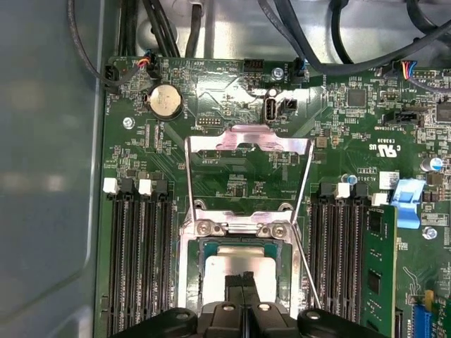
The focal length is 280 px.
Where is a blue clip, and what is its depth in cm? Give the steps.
Pixel: (406, 197)
Edges: (403, 227), (409, 179)
Size in pixels = √((409 − 403)² + (227 − 179)²) = 48 px
Physical size ≈ 3.0 cm
Distance from the camera = focal length × physical size / size in pixels = 280 × 3.0 / 48 = 17.5 cm
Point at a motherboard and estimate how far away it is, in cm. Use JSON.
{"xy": [227, 151], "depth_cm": 17.6}
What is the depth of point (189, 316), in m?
0.10
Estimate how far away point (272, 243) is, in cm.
17.1
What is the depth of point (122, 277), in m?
0.17
